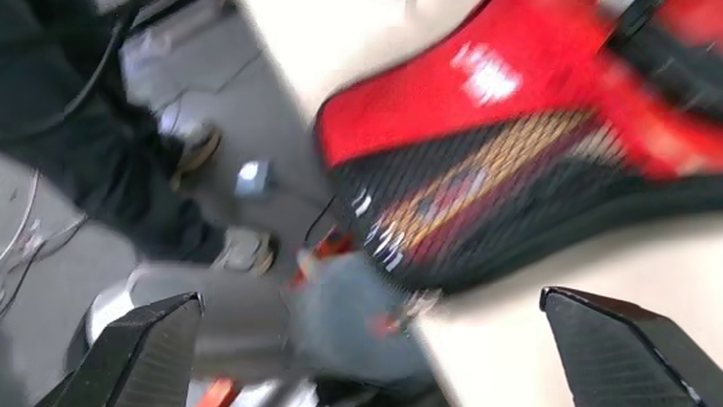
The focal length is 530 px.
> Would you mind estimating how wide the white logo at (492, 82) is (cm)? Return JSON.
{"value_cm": 2.2}
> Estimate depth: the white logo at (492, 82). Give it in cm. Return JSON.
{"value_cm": 23.1}
